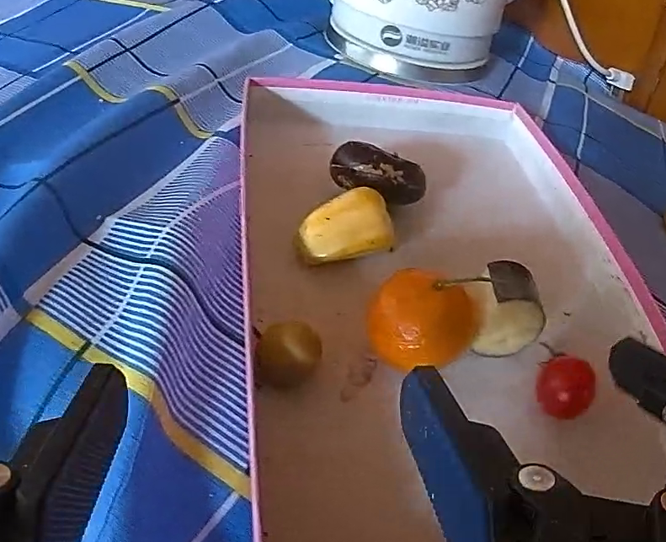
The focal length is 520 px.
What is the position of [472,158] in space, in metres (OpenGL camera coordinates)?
(0.091, 0.070, -0.321)

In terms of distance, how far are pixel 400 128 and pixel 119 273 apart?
0.669ft

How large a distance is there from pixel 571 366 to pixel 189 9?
0.399 m

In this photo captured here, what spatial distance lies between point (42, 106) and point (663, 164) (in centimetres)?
50.1

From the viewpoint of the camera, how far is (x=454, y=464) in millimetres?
87

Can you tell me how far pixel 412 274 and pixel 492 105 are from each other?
190 mm

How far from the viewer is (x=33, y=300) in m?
0.194

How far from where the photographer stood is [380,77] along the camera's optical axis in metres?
0.389

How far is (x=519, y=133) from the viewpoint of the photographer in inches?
12.78

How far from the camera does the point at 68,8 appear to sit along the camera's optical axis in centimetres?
42.9

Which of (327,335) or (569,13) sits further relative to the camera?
(569,13)

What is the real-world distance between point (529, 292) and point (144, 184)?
19.6 cm

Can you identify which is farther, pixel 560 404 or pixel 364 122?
pixel 364 122

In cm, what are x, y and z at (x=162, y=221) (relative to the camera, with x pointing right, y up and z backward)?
(-7.6, 2.2, -22.2)

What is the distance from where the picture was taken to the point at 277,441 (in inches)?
6.87

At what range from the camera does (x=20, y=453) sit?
7.5cm

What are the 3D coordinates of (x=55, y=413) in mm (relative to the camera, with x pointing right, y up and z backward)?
(-102, -56, -169)

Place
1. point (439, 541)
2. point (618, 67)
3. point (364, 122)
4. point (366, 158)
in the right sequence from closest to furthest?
point (439, 541) → point (366, 158) → point (364, 122) → point (618, 67)

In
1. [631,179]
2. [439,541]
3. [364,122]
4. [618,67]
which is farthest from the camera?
[618,67]

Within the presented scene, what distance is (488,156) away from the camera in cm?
32.5

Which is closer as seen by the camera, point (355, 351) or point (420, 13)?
point (355, 351)

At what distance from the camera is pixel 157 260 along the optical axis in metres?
0.205

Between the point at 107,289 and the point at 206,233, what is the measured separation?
50 mm
